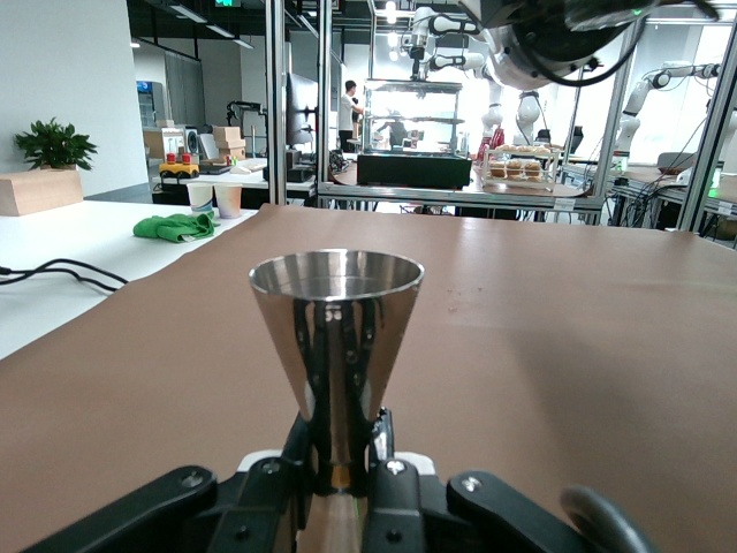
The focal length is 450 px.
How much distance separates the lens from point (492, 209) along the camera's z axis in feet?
6.117

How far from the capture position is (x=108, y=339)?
50.4cm

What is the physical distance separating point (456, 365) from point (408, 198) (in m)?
1.424

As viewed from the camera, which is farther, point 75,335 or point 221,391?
point 75,335

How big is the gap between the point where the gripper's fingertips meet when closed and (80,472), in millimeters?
257

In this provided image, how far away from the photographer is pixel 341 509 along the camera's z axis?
0.130 m

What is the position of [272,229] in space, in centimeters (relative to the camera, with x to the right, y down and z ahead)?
(-23.3, -12.1, 104.4)

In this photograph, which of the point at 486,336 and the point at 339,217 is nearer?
the point at 486,336

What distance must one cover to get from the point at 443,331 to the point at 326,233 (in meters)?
0.535

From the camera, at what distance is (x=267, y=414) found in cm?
38.6

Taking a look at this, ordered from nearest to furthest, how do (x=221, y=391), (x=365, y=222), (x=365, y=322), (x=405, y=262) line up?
(x=365, y=322)
(x=405, y=262)
(x=221, y=391)
(x=365, y=222)

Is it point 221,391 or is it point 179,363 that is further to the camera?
point 179,363

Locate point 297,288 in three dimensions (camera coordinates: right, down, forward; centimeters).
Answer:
(-2.2, 0.2, 13.1)

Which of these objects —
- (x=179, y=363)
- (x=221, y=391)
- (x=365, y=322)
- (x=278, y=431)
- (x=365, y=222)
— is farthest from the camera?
(x=365, y=222)

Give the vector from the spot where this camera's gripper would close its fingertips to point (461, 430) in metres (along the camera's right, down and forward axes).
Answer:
(0.086, 0.064, 0.214)

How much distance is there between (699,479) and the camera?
1.095ft

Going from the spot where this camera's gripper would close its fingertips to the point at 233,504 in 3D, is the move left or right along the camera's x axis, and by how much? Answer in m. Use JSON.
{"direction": "left", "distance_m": 0.023}

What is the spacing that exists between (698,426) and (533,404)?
0.143 m

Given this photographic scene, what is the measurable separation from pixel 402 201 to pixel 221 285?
1260 mm

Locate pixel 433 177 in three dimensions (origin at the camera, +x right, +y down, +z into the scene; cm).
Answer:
(26.1, -43.9, 189.3)

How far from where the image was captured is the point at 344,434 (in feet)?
0.391

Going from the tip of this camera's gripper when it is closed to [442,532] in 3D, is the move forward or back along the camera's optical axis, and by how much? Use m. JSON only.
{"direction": "back", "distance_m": 0.057}

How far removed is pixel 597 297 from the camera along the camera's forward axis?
70.3 centimetres

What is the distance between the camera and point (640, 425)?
0.394 meters

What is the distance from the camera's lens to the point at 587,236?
1121mm

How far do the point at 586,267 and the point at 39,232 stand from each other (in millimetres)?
1158

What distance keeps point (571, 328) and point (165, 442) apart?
49.3 centimetres
